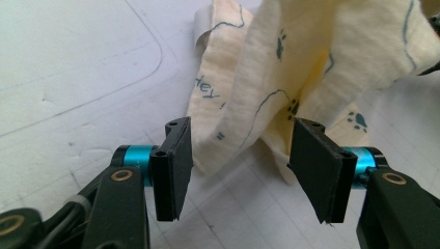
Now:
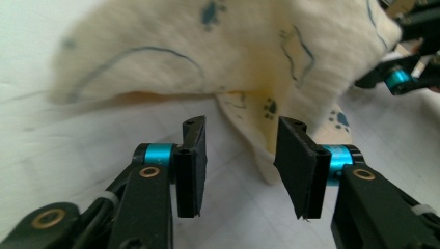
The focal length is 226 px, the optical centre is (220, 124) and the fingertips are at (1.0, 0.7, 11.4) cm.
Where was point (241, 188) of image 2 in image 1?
[265, 189]
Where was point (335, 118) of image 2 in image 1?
[354, 119]
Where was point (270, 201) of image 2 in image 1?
[292, 201]
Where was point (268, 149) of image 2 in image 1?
[286, 152]
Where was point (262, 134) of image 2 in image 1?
[280, 136]
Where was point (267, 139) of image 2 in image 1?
[286, 141]
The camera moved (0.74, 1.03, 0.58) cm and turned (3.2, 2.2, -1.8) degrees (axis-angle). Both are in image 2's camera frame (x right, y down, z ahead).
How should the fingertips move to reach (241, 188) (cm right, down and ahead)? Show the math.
In image 1: (265, 189)
Lens distortion: small
Corrected for the turn = (265, 189) rotated by (-3.2, -2.2, 1.8) degrees = (254, 204)
Shift in y = 204 - 188 = 16 px
Pixels from centre = 204 - 124 = 80 px
Depth = (focal length * move down - pixels from centre * move ahead) / shift = (226 * 1.03 - 80 * 0.58) / 16 = (232.78 - 46.4) / 16 = 186.38 / 16 = 11.6 cm
Right of the camera = (x - centre x) * depth / focal length = (241 - 220) * 11.6 / 226 = 1.1 cm
Down from the camera = (y - centre y) * depth / focal length = (188 - 124) * 11.6 / 226 = 3.3 cm
Offset = (right, down, depth) - fingertips = (1.1, 3.3, 11.6) - (1.0, 0.7, 11.4) = (0.1, 2.6, 0.2) cm
Between the fingers? no
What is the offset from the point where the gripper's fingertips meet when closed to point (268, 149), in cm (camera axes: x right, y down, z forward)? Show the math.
In image 1: (286, 152)
Lens distortion: small
Corrected for the turn = (286, 152) rotated by (-3.2, -2.2, 1.8) degrees = (276, 166)
Shift in y = 166 - 149 = 17 px
Pixels from centre = 166 - 124 = 42 px
Depth = (focal length * move down - pixels from centre * move ahead) / shift = (226 * 1.03 - 42 * 0.58) / 17 = (232.78 - 24.36) / 17 = 208.42 / 17 = 12.3 cm
Right of the camera = (x - centre x) * depth / focal length = (268 - 220) * 12.3 / 226 = 2.6 cm
Down from the camera = (y - centre y) * depth / focal length = (149 - 124) * 12.3 / 226 = 1.4 cm
Offset = (right, down, depth) - fingertips = (2.6, 1.4, 12.3) - (1.0, 0.7, 11.4) = (1.6, 0.7, 0.9) cm
Between the fingers? maybe
